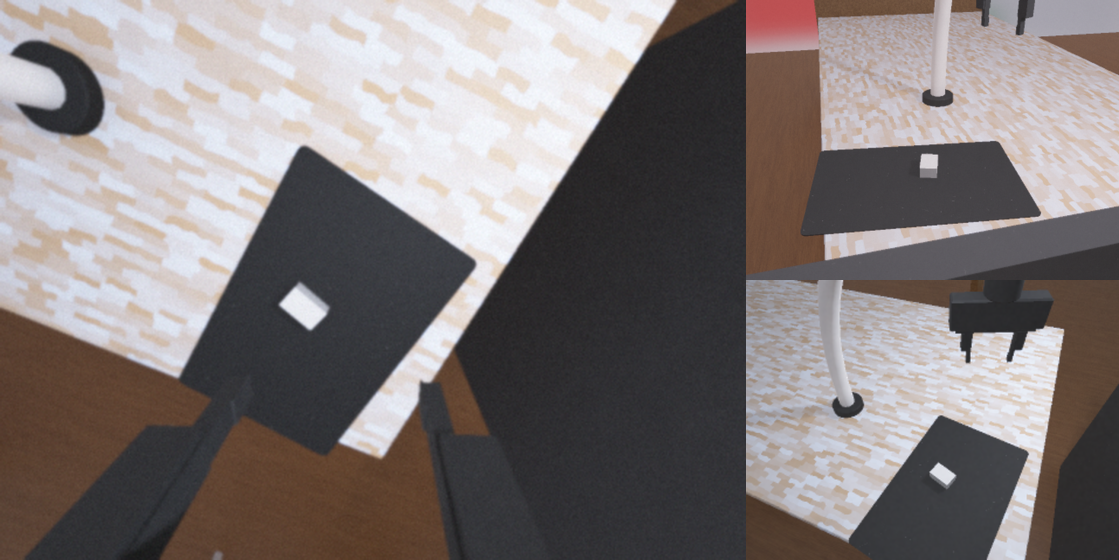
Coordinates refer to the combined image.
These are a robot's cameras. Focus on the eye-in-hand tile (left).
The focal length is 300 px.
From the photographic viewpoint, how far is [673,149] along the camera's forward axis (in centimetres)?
58.6

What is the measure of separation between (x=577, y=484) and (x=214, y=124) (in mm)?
737

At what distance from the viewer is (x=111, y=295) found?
42.6 centimetres

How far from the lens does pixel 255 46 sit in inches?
12.93

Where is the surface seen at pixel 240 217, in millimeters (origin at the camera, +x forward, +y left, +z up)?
(386, 170, 80)

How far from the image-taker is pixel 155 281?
41.7 centimetres

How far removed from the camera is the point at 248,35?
1.068ft

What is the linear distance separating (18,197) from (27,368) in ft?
6.263

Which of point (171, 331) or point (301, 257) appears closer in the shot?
point (301, 257)

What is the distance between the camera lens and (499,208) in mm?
372

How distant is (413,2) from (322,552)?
8.736 ft

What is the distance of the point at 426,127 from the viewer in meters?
0.347

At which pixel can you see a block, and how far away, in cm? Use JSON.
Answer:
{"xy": [305, 307], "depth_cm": 39.5}

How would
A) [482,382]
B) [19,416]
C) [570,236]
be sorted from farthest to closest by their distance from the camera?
[19,416] > [482,382] > [570,236]

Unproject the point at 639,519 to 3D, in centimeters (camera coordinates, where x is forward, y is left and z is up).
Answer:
(39.1, -34.6, -31.2)

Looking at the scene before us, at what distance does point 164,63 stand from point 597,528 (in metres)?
0.821

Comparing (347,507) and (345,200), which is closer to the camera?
(345,200)

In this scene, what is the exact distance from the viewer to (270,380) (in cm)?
45.8
